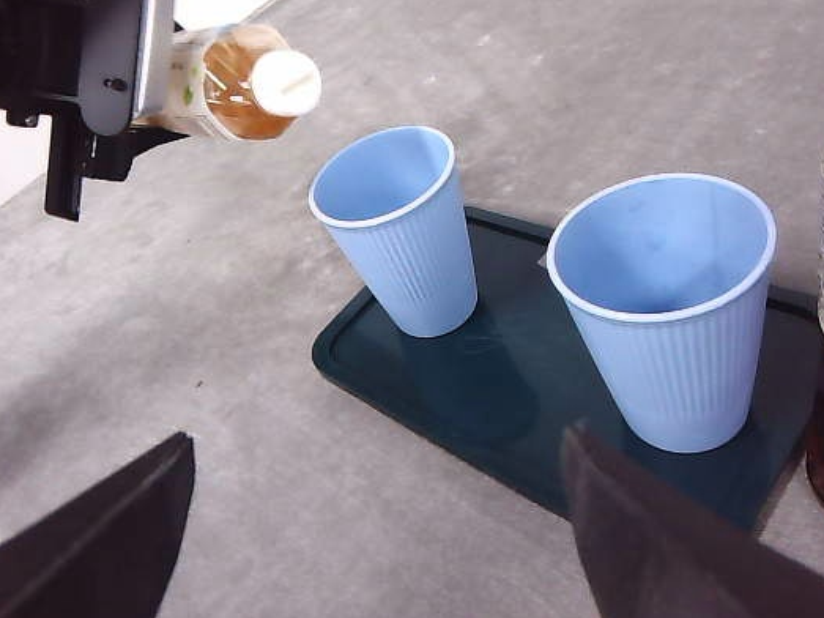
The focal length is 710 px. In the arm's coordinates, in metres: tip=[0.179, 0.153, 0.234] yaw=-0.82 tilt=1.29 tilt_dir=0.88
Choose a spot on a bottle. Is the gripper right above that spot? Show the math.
Bottle: pixel (230, 81)
Spot straight below the gripper: below the picture
Gap right in the picture ≈ -0.067 m
Gap up in the picture ≈ 0.207 m
Picture right, in the arm's axes = (cos(yaw), sin(yaw)) = (cos(-0.82), sin(-0.82)) = (0.682, -0.731)
Picture up, in the arm's axes = (-sin(yaw), cos(yaw)) = (0.731, 0.682)
Move = gap right × picture right + gap up × picture up = -0.067 × (0.682, -0.731) + 0.207 × (0.731, 0.682) = (0.106, 0.190) m
Target = tip + move = (0.179, 0.153) + (0.106, 0.190) = (0.285, 0.343) m
Length of the move = √(0.106² + 0.190²) = 0.218 m
Lined up (within 0.02 m)? 0.218 ≥ 0.02, so no
